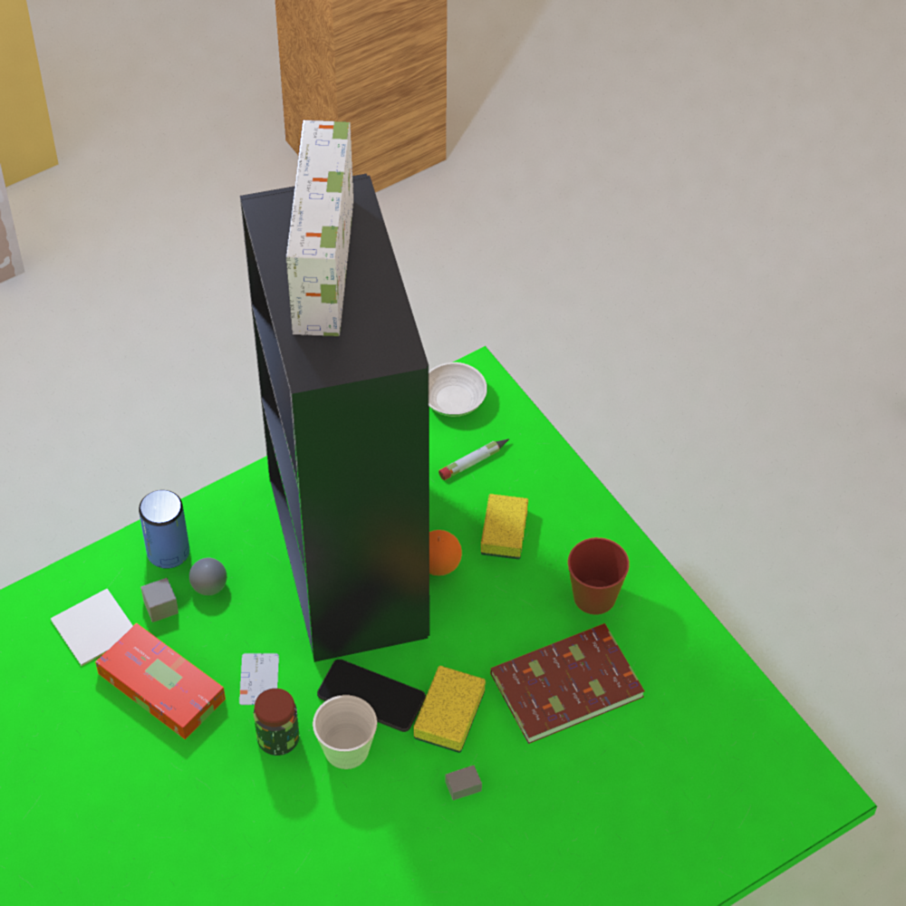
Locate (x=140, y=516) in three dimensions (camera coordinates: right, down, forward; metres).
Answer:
(-0.464, 0.095, 3.229)

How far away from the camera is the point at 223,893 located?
299.7cm

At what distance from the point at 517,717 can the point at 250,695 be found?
393 mm

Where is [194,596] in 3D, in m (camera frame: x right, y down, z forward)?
(-0.391, 0.217, 3.286)

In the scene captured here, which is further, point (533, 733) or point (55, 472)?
point (55, 472)

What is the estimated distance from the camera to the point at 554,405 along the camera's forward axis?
4309mm

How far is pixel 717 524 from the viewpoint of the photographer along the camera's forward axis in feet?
13.587

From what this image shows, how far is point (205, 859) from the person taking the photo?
9.932 feet

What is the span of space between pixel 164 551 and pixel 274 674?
10.09 inches

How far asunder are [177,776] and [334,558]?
401 millimetres

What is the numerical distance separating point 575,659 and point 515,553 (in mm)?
207

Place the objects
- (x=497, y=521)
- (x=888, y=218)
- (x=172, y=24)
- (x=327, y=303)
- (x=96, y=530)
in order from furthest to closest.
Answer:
(x=172, y=24) → (x=888, y=218) → (x=96, y=530) → (x=497, y=521) → (x=327, y=303)

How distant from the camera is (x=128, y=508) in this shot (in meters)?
4.153

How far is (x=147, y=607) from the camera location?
10.683ft

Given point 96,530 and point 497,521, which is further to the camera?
point 96,530

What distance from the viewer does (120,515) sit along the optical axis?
4.144 meters

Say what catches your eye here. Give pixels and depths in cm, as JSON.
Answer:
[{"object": "phone", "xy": [374, 690], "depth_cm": 318.1}, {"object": "block", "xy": [463, 782], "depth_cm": 307.4}]

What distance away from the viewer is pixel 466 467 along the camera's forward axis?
342.0cm
